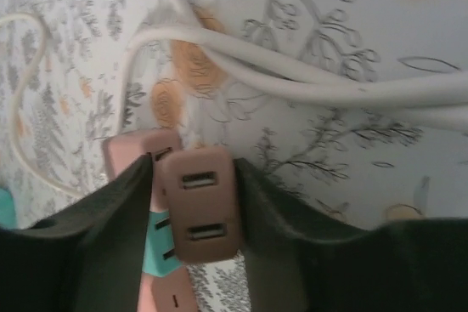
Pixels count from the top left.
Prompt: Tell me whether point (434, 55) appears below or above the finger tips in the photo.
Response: above

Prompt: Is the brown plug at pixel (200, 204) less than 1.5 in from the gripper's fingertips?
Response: yes

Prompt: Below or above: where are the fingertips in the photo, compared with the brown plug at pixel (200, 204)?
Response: above

